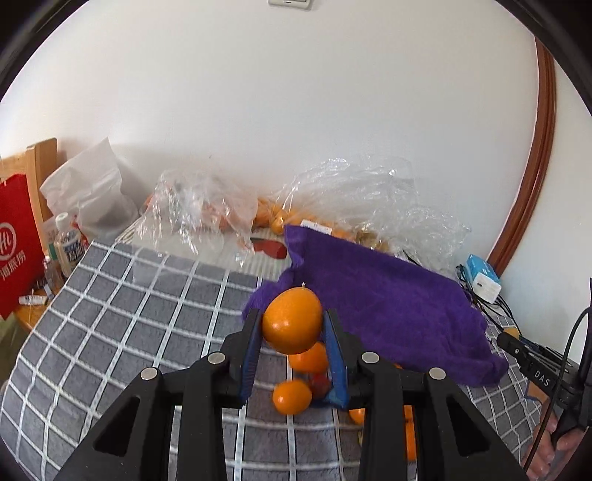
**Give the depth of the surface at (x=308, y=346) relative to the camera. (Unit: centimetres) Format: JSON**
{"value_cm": 10.7}

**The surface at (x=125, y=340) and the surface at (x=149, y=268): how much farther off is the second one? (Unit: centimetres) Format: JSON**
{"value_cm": 7.7}

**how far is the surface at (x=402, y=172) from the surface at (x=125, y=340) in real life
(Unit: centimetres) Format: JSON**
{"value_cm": 55.4}

